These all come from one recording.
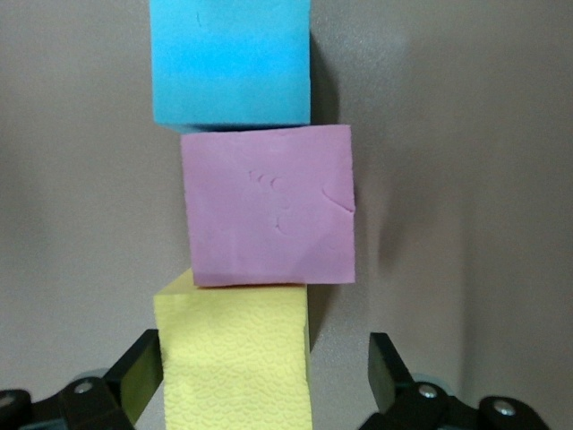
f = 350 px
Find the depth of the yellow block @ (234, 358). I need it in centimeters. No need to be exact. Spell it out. Thirteen centimetres
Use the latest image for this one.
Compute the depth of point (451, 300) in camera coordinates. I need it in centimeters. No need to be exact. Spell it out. Nineteen centimetres
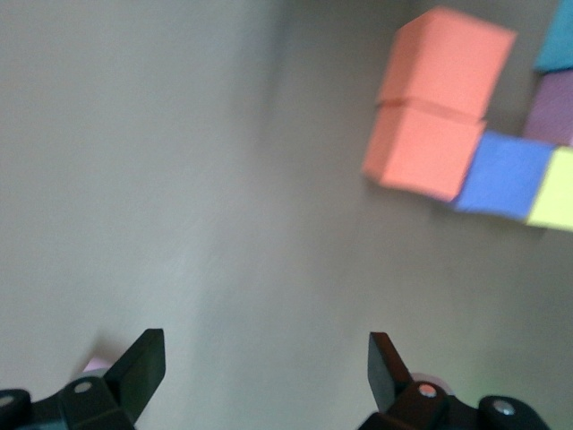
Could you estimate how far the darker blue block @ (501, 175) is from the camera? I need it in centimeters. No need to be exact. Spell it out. Twenty-seven centimetres
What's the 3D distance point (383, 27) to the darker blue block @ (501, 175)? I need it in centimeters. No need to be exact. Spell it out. Fifteen centimetres
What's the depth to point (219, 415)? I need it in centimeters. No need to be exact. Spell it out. Thirty-nine centimetres
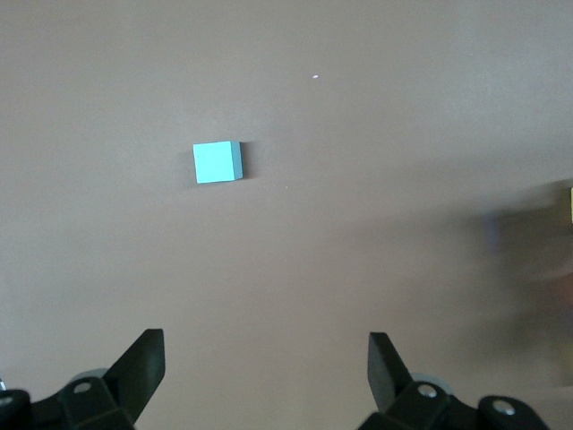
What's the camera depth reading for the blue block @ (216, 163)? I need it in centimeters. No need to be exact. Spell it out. Fifty-two centimetres
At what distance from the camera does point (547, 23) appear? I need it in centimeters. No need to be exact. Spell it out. Fifty centimetres
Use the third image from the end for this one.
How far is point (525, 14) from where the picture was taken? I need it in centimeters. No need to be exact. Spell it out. Eighteen centimetres
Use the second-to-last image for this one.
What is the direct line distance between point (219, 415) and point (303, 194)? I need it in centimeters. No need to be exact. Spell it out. Twenty-seven centimetres
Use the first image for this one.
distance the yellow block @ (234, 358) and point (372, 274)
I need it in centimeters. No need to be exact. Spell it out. Nine centimetres
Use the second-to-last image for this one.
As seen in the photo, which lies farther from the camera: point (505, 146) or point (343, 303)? Point (343, 303)
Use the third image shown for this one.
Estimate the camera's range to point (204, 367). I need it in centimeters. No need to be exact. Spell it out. Sixty-six centimetres
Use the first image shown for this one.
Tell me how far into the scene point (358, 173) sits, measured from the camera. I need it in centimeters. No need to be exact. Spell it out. Nineteen centimetres
